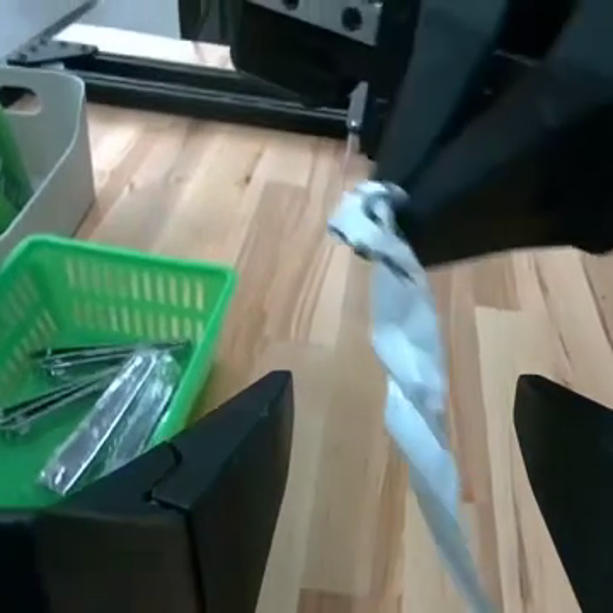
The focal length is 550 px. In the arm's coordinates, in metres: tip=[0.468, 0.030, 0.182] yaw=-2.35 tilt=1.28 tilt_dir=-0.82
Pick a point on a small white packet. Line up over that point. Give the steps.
Small white packet: at (409, 348)
Going straight down, the gripper lands at: (409, 407)
Error right in the image ≈ -0.006 m
Error up in the image ≈ -0.018 m (measured parallel to the ground, though from here the point appears above the landing spot)
Image right, in the arm's axes = (cos(yaw), sin(yaw)) = (cos(-2.35), sin(-2.35)) = (-0.703, -0.711)
Image up, in the arm's axes = (-sin(yaw), cos(yaw)) = (0.711, -0.703)
Move = error right × image right + error up × image up = -0.006 × (-0.703, -0.711) + (-0.018) × (0.711, -0.703) = (-0.009, 0.017) m
New position = tip + move = (0.468, 0.030) + (-0.009, 0.017) = (0.459, 0.047) m
Length of the move = √((-0.009)² + 0.017²) = 0.019 m
Already lined up (within 0.02 m)? 0.019 < 0.02, so yes
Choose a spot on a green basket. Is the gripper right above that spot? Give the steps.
Green basket: at (75, 292)
Going straight down, the gripper lands at: (409, 407)
Error right in the image ≈ -0.151 m
Error up in the image ≈ 0.170 m
Image right, in the arm's axes = (cos(yaw), sin(yaw)) = (cos(-2.35), sin(-2.35)) = (-0.703, -0.711)
Image up, in the arm's axes = (-sin(yaw), cos(yaw)) = (0.711, -0.703)
Move = error right × image right + error up × image up = -0.151 × (-0.703, -0.711) + 0.170 × (0.711, -0.703) = (0.227, -0.012) m
New position = tip + move = (0.468, 0.030) + (0.227, -0.012) = (0.695, 0.018) m
Length of the move = √(0.227² + (-0.012)²) = 0.227 m
Lined up (within 0.02 m)? 0.227 ≥ 0.02, so no
